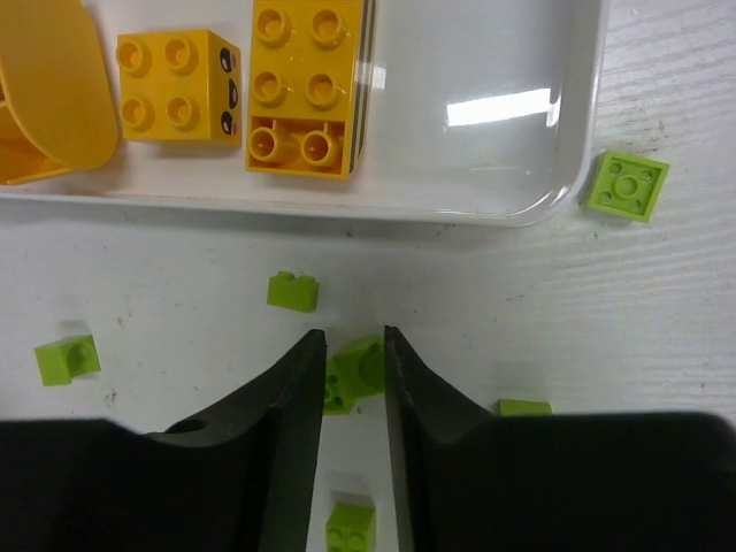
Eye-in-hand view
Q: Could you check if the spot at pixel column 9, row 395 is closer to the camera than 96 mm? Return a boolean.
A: False
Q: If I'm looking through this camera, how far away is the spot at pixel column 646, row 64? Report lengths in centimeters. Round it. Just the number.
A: 12
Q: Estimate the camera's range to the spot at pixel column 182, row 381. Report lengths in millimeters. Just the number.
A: 180
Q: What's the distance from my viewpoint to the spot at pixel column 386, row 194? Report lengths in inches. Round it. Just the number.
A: 6
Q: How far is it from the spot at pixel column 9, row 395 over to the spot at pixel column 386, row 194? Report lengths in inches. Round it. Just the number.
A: 8
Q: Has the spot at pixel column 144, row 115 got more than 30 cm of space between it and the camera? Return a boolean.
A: False
